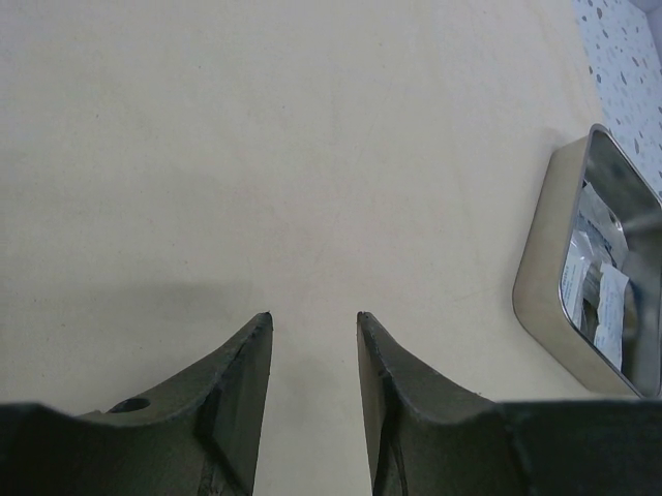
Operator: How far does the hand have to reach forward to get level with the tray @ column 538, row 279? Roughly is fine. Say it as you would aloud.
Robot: eleven centimetres
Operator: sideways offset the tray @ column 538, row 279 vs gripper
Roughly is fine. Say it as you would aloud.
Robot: right by seventeen centimetres
